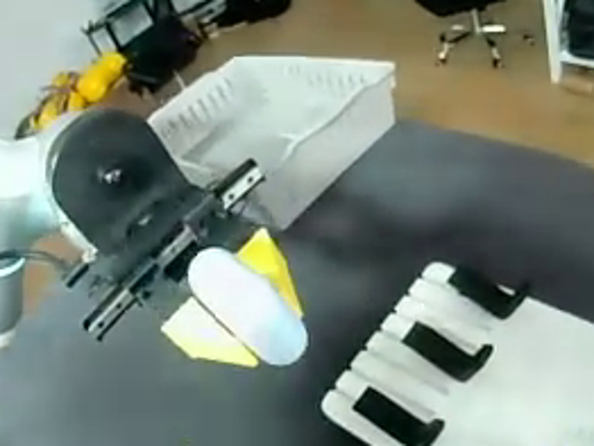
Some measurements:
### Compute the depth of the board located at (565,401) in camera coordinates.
0.27 m

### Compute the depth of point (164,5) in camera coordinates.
2.76 m

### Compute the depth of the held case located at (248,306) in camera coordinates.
0.17 m

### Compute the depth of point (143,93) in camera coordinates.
3.23 m

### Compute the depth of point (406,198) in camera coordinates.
0.48 m

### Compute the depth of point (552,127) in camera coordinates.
1.62 m

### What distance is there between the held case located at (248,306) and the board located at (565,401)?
0.23 m

